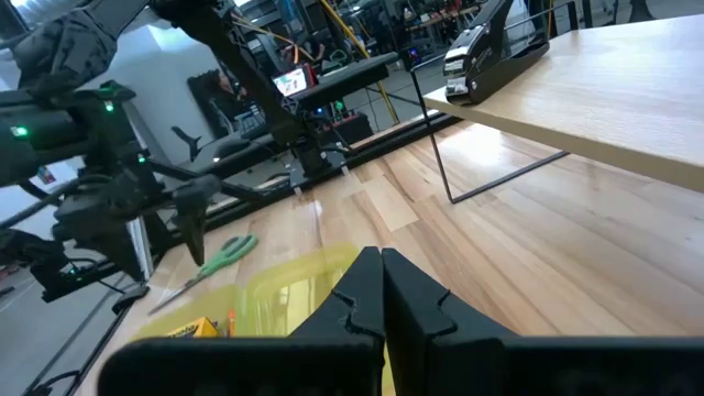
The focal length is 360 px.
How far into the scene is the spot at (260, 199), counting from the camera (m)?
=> approx. 0.772m
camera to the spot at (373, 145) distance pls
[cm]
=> approx. 80.6cm
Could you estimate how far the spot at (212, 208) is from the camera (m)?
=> approx. 0.855m
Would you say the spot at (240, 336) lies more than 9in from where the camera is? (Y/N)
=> Y
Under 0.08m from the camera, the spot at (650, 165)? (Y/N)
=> N
